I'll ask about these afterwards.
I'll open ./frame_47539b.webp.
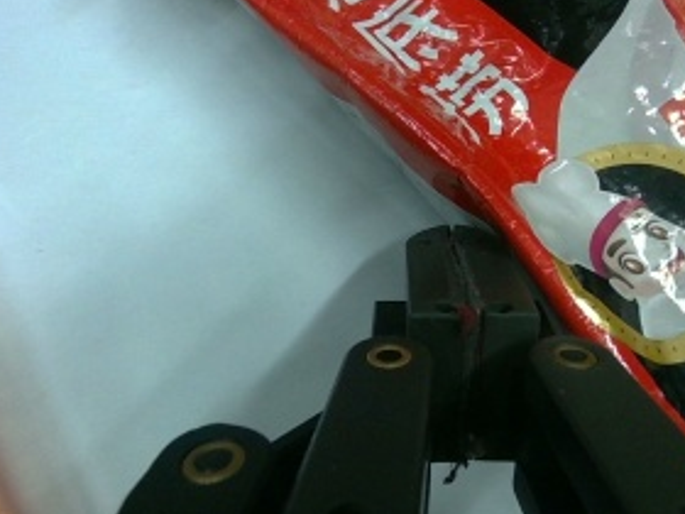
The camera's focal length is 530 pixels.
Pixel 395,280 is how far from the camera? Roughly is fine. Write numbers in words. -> five inches
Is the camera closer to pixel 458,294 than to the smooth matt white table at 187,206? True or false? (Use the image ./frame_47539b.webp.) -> true
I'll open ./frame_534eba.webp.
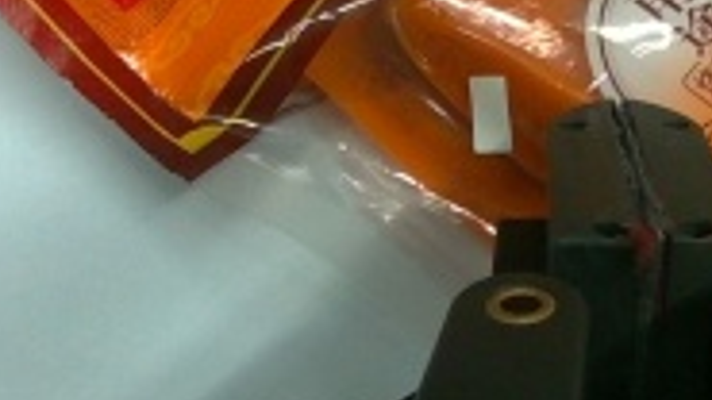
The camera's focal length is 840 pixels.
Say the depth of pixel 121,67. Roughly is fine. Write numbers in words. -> five inches
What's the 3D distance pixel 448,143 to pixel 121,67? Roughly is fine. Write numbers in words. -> two inches
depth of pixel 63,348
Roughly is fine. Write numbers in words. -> five inches
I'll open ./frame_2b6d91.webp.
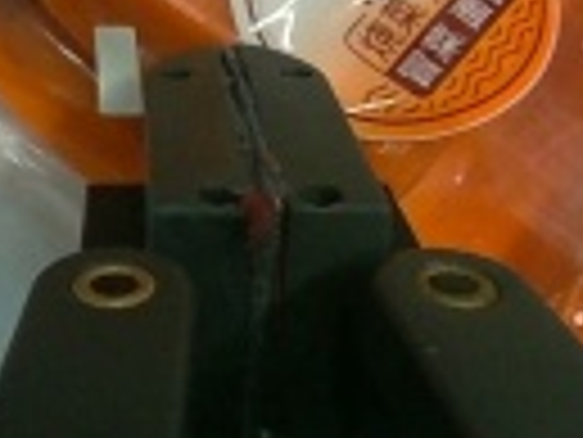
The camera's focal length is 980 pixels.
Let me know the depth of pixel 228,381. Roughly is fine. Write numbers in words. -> three inches
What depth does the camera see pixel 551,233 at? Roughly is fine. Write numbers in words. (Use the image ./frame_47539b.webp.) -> three inches
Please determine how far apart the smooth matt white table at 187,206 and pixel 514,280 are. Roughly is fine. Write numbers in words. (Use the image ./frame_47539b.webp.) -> three inches
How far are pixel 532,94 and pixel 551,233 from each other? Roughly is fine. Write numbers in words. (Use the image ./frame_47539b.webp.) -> one inch
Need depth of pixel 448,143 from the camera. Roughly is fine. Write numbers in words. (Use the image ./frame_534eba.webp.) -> four inches
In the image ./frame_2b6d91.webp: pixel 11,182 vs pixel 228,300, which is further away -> pixel 11,182
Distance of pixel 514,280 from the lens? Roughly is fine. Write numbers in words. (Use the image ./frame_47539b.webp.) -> three inches
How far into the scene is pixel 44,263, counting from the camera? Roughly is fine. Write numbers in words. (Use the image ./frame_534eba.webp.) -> five inches
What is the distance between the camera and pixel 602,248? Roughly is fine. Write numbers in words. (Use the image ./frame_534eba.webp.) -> three inches
